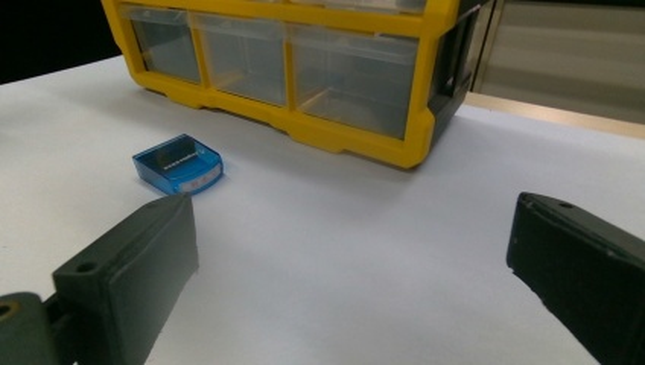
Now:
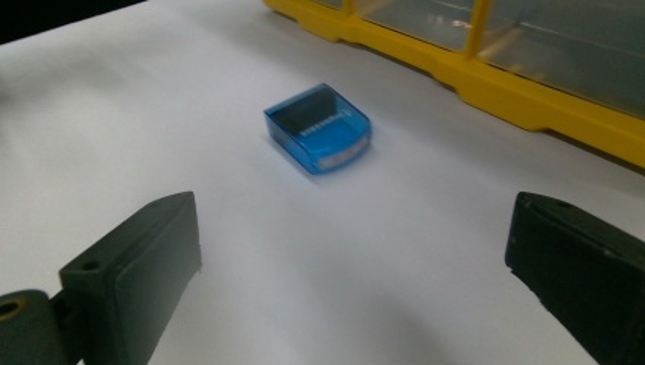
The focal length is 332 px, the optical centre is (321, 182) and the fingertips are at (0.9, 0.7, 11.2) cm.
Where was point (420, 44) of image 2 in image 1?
[259, 104]
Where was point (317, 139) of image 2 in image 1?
[177, 170]
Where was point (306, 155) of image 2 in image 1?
[169, 183]
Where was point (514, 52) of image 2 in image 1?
[321, 105]
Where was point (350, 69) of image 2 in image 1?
[210, 126]
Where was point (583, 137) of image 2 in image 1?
[365, 152]
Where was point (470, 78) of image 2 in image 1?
[295, 123]
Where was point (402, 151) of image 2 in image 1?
[248, 175]
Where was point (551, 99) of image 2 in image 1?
[343, 131]
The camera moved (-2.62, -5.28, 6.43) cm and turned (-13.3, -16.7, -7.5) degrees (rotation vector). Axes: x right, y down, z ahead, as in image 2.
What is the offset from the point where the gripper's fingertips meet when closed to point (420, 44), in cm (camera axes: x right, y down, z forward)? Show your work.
Match in image 1: (259, 104)
Lens distortion: small
Corrected for the turn = (259, 104) rotated by (13.3, 16.7, 7.5) degrees = (373, 15)
Disparity in x = 373 - 420 = -47 px
Pixels from centre = 373 - 321 = 52 px
Depth = (focal length × move right - pixels from centre × move ahead) / disparity = (332 × (-2.62) - 52 × 6.43) / (-47) = (-869.84 - 334.36) / (-47) = -1204.2 / (-47) = 25.6 cm
Right of the camera = (x - centre x) × depth / focal length = (420 - 321) × 25.6 / 332 = 7.6 cm
Down from the camera = (y - centre y) × depth / focal length = (44 - 182) × 25.6 / 332 = -10.6 cm
Offset = (right, down, depth) - fingertips = (7.6, -10.6, 25.6) - (0.9, 0.7, 11.2) = (6.7, -11.3, 14.4) cm
Between the fingers? no
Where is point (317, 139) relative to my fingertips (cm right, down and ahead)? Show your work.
Match in image 1: (177, 170)
Lens distortion: small
Corrected for the turn = (177, 170) rotated by (13.3, 16.7, 7.5) degrees = (286, 82)
Disparity in y = 82 - 139 = -57 px
Pixels from centre = 82 - 182 = -100 px
Depth = (focal length × move down - pixels from centre × move ahead) / disparity = (332 × (-5.28) - (-100) × 6.43) / (-57) = (-1752.96 - (-643)) / (-57) = -1109.96 / (-57) = 19.5 cm
Right of the camera = (x - centre x) × depth / focal length = (317 - 321) × 19.5 / 332 = -0.2 cm
Down from the camera = (y - centre y) × depth / focal length = (139 - 182) × 19.5 / 332 = -2.5 cm
Offset = (right, down, depth) - fingertips = (-0.2, -2.5, 19.5) - (0.9, 0.7, 11.2) = (-1.1, -3.2, 8.3) cm
Between the fingers? no
